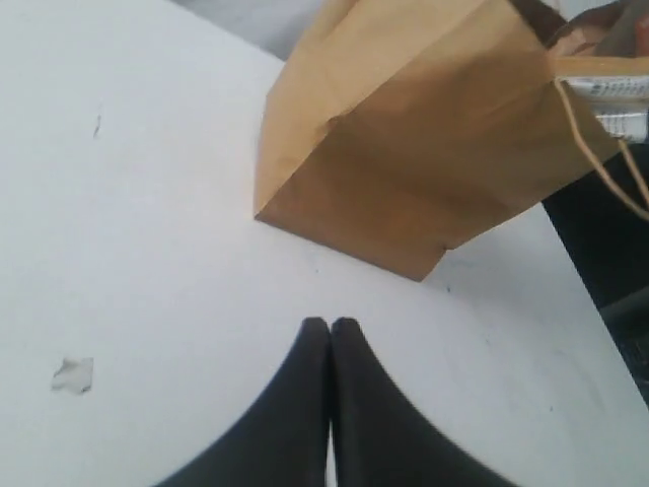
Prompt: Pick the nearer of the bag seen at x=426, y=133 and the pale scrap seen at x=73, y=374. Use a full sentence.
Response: Of the bag seen at x=426, y=133 and the pale scrap seen at x=73, y=374, nearest the camera position is the pale scrap.

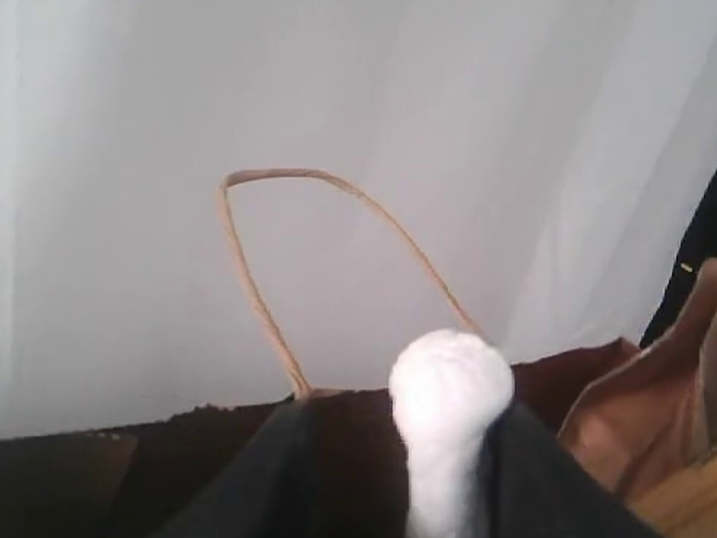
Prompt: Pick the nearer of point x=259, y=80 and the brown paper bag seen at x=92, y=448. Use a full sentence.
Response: Of point x=259, y=80 and the brown paper bag seen at x=92, y=448, nearest the camera position is the brown paper bag seen at x=92, y=448.

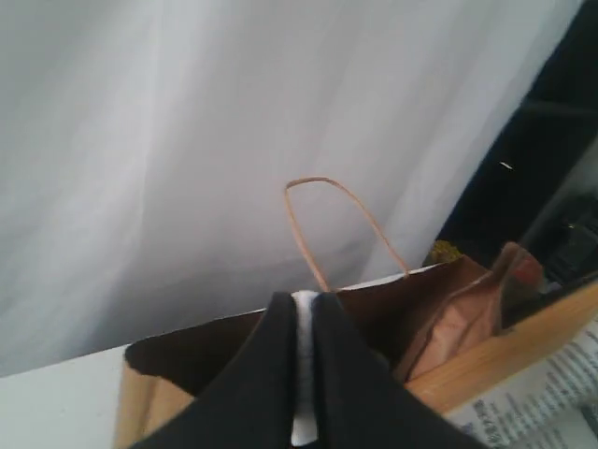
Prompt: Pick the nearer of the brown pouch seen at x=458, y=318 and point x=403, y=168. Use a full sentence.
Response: Of the brown pouch seen at x=458, y=318 and point x=403, y=168, nearest the camera position is the brown pouch seen at x=458, y=318.

